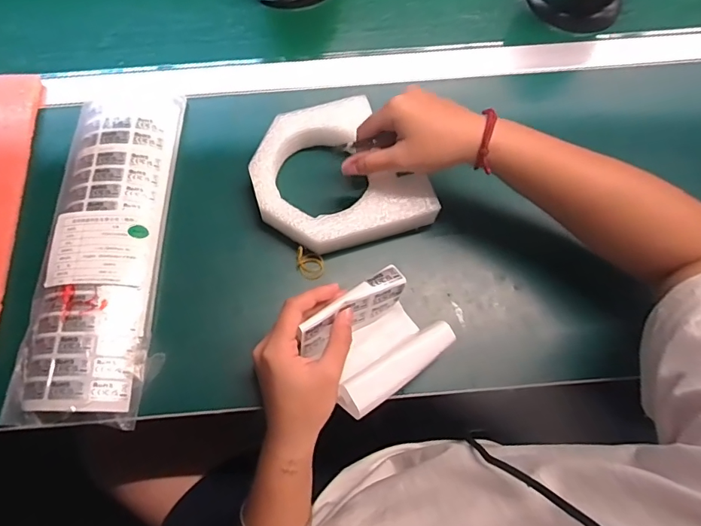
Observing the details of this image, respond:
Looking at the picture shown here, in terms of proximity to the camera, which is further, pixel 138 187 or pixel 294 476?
pixel 138 187

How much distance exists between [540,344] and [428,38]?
0.389 metres

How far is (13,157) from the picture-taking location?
44.5 centimetres

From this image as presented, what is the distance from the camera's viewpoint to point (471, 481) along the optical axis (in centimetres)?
33.6

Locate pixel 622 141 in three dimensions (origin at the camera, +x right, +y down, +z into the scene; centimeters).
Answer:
(34.7, -15.7, 61.5)

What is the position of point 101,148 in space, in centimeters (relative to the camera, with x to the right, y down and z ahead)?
(-25.7, -11.9, 44.1)

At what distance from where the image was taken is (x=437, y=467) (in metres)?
0.373

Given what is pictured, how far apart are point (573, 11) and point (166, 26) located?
50.4cm

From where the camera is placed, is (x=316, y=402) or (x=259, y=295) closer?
(x=316, y=402)

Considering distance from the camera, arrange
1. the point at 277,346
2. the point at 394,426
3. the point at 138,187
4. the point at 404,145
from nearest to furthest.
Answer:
the point at 277,346 → the point at 404,145 → the point at 138,187 → the point at 394,426

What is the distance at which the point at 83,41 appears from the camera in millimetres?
521

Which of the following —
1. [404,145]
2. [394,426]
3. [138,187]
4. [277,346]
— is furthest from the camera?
[394,426]

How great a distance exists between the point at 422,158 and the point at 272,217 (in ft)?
0.482

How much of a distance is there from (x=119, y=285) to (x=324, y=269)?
19.3 centimetres

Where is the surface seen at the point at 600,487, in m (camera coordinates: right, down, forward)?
(0.139, 0.126, 0.267)

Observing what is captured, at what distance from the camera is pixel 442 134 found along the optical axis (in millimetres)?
386

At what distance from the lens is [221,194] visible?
0.467 m

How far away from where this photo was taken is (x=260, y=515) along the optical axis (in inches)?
14.41

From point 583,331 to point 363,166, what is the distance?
27.6 centimetres

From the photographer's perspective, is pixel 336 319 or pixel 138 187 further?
pixel 138 187

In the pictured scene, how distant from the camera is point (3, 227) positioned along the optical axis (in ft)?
1.378

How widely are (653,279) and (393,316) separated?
0.217 m

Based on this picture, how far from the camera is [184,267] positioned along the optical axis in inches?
17.17
